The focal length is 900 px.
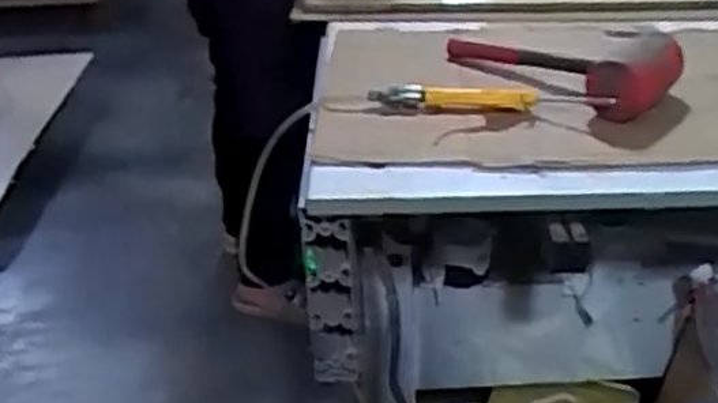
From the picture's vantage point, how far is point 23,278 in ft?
8.905

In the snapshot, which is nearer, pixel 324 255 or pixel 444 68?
pixel 324 255

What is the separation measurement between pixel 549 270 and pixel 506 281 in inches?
2.81

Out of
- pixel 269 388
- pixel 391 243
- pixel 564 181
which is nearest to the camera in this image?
pixel 564 181

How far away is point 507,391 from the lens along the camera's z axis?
1.491 meters

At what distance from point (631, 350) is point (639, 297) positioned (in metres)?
0.103

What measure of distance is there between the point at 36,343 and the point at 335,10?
1389 mm

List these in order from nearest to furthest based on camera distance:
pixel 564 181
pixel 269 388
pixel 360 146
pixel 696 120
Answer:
pixel 564 181 < pixel 696 120 < pixel 360 146 < pixel 269 388

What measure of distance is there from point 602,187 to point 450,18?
0.569 m

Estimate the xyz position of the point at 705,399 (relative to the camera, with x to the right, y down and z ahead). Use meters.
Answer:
(0.503, 0.288, 1.250)

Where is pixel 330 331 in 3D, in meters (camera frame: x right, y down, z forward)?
(-0.033, 0.154, 1.063)

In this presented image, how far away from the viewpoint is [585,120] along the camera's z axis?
105.4 centimetres

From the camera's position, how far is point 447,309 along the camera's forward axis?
1.397 meters

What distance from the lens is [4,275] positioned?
8.666 feet

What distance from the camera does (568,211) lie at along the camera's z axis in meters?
0.942

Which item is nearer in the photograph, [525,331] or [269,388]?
[525,331]

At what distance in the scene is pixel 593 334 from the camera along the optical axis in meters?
1.393

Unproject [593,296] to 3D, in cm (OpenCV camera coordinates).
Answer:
(36.5, 14.7, 136.3)

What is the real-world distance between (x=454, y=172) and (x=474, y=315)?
1.638 feet

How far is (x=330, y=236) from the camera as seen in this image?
3.209ft

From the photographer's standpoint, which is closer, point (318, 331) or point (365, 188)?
point (365, 188)

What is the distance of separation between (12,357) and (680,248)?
5.511ft

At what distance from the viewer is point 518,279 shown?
4.449 feet
